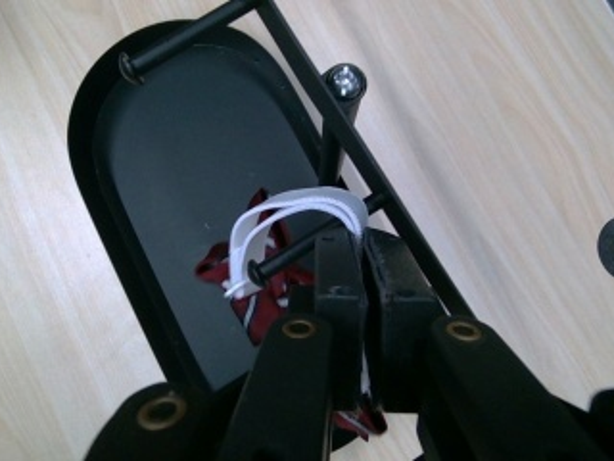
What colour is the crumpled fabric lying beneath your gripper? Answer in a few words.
Dark red, with some pale markings
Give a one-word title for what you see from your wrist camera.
Grasping
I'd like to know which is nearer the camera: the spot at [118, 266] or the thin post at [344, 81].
The thin post at [344, 81].
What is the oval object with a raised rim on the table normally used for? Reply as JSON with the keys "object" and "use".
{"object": "tray", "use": "holding or carrying small items"}
